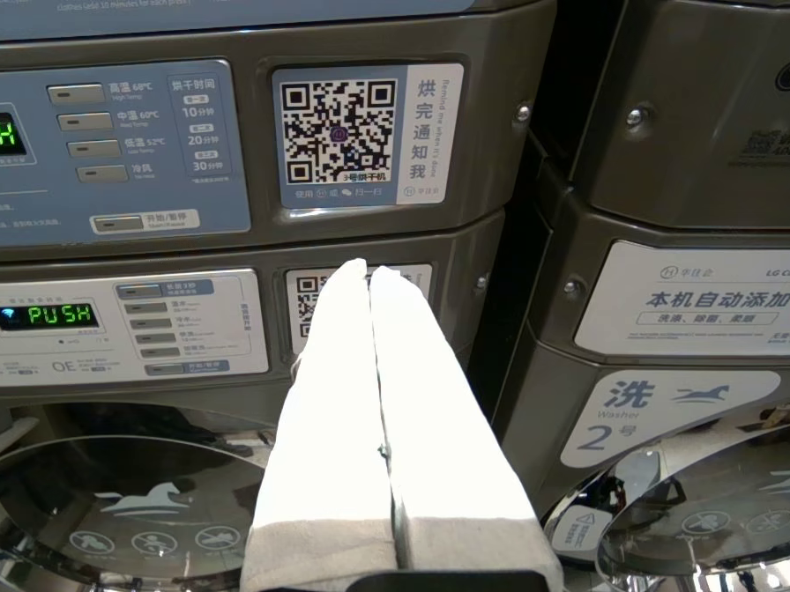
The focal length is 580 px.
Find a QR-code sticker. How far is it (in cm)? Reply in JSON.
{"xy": [339, 113], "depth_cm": 30.9}
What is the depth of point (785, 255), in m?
0.377
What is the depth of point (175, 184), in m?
0.324
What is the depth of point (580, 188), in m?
0.387
